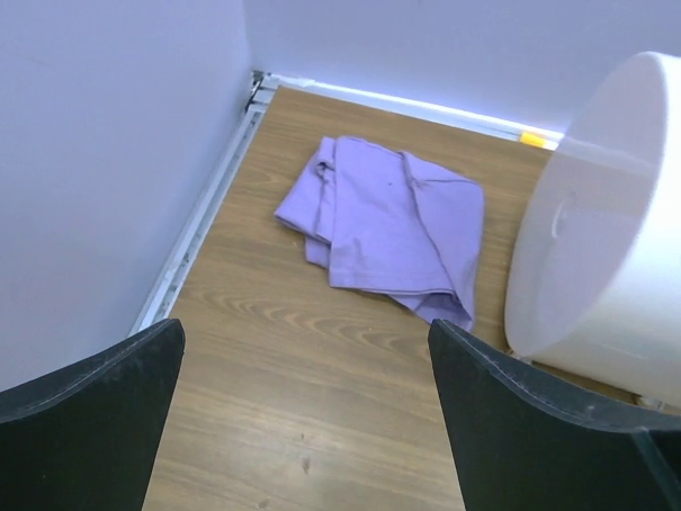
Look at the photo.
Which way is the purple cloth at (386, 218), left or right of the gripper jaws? Right.
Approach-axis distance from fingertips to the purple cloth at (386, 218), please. Approx. 26.1 cm.
